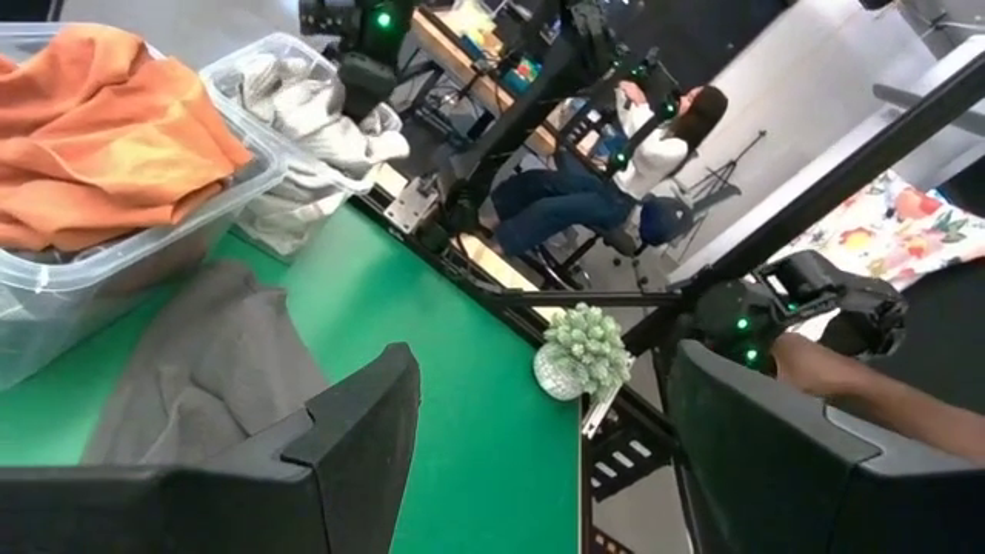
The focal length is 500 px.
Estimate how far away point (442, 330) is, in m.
0.751
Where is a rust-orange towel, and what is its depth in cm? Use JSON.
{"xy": [120, 151], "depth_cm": 33.7}
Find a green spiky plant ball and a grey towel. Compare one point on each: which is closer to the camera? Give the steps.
Green spiky plant ball: pixel (587, 351), depth ≈ 84.0 cm
Grey towel: pixel (220, 376), depth ≈ 44.8 cm
Compare the depths: 44.8 < 84.0
Answer: grey towel
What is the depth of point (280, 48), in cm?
59.6
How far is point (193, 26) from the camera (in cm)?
220.2
